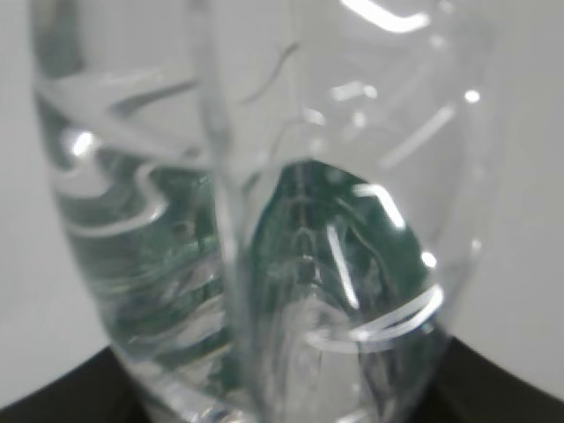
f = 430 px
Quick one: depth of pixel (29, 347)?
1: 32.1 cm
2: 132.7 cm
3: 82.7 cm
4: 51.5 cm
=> 1
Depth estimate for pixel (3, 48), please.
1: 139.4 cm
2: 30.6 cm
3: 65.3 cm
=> 2
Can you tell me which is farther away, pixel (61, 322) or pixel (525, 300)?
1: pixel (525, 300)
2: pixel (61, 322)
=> 2
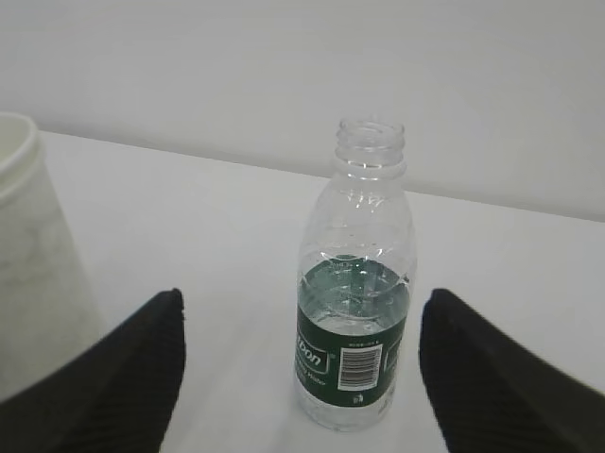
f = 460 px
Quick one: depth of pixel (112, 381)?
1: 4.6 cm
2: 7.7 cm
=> 2
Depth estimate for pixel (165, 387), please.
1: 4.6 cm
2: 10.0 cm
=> 2
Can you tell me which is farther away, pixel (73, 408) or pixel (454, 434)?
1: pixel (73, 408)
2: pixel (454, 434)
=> 2
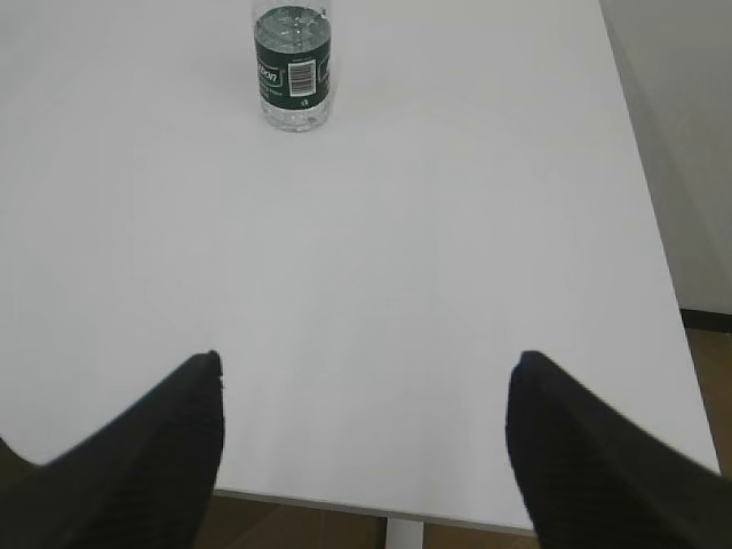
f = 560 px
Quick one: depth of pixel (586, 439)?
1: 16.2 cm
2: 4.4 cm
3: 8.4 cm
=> 3
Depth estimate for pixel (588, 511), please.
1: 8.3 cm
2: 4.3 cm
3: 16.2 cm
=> 1
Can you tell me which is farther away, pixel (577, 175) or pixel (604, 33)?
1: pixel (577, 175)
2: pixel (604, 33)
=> 2
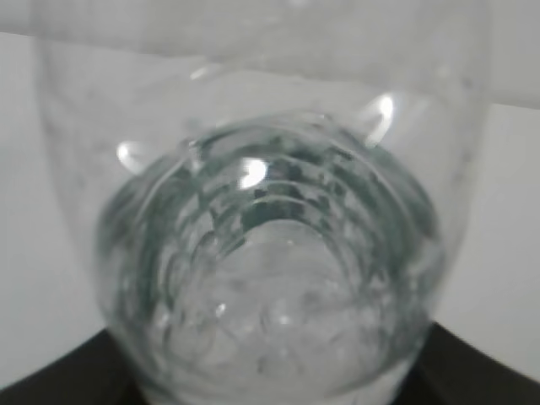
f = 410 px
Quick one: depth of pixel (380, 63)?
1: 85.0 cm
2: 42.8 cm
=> 2
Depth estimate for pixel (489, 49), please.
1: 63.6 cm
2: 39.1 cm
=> 2
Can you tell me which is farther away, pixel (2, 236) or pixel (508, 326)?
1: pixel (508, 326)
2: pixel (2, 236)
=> 2
